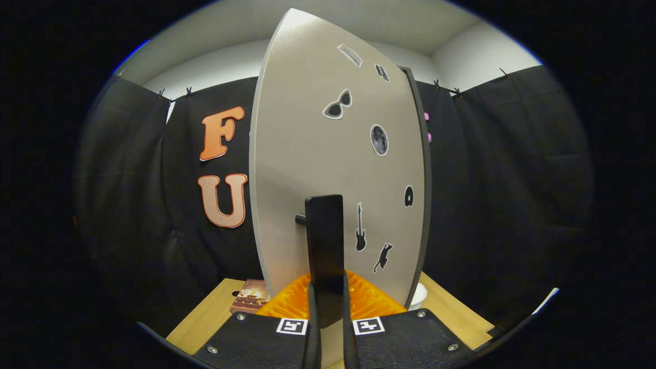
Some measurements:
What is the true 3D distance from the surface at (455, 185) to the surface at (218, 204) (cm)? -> 63.0 centimetres
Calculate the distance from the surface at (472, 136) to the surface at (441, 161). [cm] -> 12.3 centimetres
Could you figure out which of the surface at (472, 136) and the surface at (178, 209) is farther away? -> The surface at (178, 209)
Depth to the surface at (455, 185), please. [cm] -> 38.0 centimetres
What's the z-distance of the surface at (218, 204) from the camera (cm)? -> 39.3 centimetres
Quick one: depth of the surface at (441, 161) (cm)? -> 38.8 centimetres
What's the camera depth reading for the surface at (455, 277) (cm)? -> 34.1 centimetres
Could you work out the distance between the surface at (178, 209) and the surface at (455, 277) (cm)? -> 84.8 centimetres
